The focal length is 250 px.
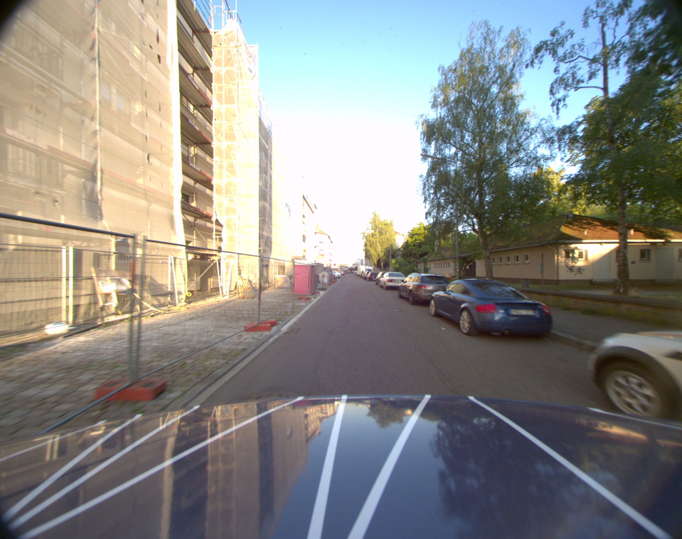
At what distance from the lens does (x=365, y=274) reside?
48499 millimetres

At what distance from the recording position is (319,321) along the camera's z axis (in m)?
8.31

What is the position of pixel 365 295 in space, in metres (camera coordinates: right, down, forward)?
(1.63, 1.73, 16.61)

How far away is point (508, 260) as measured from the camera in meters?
23.4

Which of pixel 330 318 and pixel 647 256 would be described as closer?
pixel 330 318

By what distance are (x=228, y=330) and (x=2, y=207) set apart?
249 inches

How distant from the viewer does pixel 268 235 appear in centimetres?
2175

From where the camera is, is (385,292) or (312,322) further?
(385,292)

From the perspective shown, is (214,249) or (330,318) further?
(214,249)

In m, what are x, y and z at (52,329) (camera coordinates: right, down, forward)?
(-6.98, 1.44, 6.05)

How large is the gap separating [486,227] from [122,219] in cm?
1809

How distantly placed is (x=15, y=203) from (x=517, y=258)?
29.1 meters

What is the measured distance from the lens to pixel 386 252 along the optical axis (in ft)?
200

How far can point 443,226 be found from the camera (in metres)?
17.5

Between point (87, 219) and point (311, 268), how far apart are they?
9000 mm

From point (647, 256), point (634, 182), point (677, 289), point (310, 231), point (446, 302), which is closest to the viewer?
point (446, 302)

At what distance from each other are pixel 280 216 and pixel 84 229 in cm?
1831

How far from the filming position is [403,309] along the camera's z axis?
10418 millimetres

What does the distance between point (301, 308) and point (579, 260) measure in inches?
789

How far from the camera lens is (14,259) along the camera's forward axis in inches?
262

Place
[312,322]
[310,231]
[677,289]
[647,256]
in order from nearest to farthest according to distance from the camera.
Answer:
[312,322] < [677,289] < [647,256] < [310,231]

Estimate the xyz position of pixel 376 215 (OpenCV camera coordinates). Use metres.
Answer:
(9.03, -13.61, 62.15)

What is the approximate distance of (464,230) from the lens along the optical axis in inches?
667
